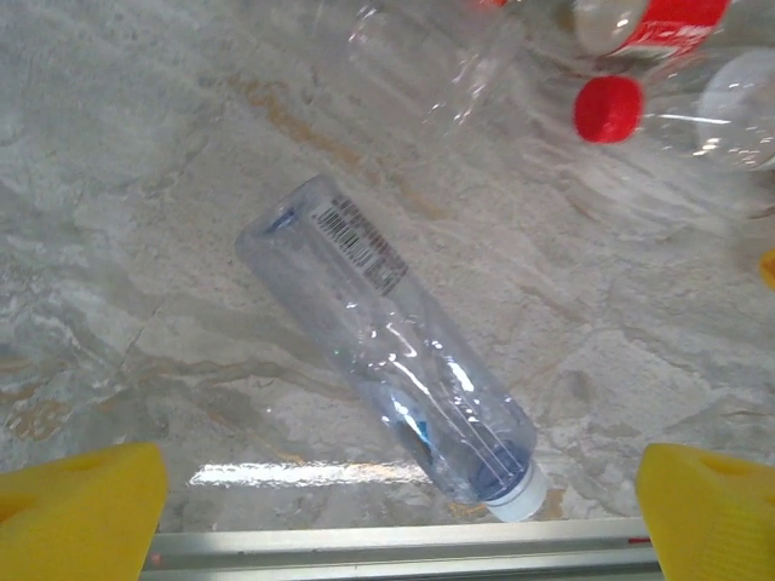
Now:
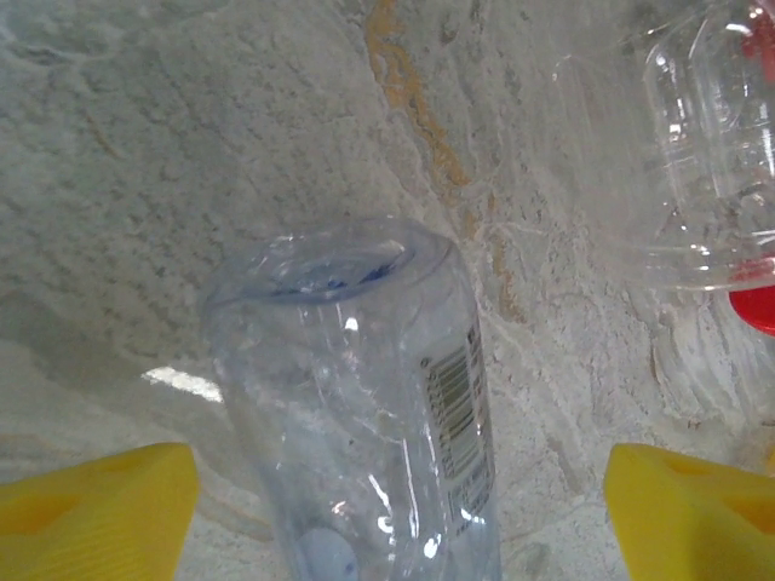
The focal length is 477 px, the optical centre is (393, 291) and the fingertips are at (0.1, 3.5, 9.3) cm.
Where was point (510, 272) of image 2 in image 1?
[418, 192]
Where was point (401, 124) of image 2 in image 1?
[307, 148]
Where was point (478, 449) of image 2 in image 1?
[373, 253]
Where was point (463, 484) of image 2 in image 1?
[370, 270]
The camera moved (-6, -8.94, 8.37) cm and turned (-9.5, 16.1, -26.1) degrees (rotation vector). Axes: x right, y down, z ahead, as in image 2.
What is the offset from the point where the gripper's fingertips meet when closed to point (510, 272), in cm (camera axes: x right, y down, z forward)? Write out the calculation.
Same point in image 1: (418, 192)
Lens distortion: small
Without the rotation = (418, 192) rotated by (9.5, -16.1, 26.1) degrees = (347, 98)
Shift in y = 98 - 272 = -174 px
Pixels from centre = 98 - 291 = -193 px
Depth = (focal length × move down - pixels from centre × move ahead) / shift = (477 × (-8.94) - (-193) × 8.37) / (-174) = (-4264.38 - (-1615.41)) / (-174) = -2648.97 / (-174) = 15.2 cm
Right of the camera = (x - centre x) × depth / focal length = (510 - 393) × 15.2 / 477 = 3.7 cm
Down from the camera = (y - centre y) × depth / focal length = (272 - 291) × 15.2 / 477 = -0.6 cm
Offset = (right, down, depth) - fingertips = (3.7, -0.6, 15.2) - (0.1, 3.5, 9.3) = (3.6, -4.1, 5.9) cm
Between the fingers? no
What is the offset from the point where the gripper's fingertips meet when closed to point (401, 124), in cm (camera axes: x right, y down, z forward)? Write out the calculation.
Same point in image 1: (307, 148)
Lens distortion: small
Without the rotation = (307, 148) rotated by (9.5, -16.1, 26.1) degrees = (256, -17)
Shift in x = 256 - 401 = -145 px
Pixels from centre = 256 - 393 = -137 px
Depth = (focal length × move right - pixels from centre × move ahead) / shift = (477 × (-6) - (-137) × 8.37) / (-145) = (-2862 - (-1146.69)) / (-145) = -1715.31 / (-145) = 11.8 cm
Right of the camera = (x - centre x) × depth / focal length = (401 - 393) × 11.8 / 477 = 0.2 cm
Down from the camera = (y - centre y) × depth / focal length = (124 - 291) × 11.8 / 477 = -4.1 cm
Offset = (right, down, depth) - fingertips = (0.2, -4.1, 11.8) - (0.1, 3.5, 9.3) = (0.1, -7.6, 2.5) cm
Between the fingers? no
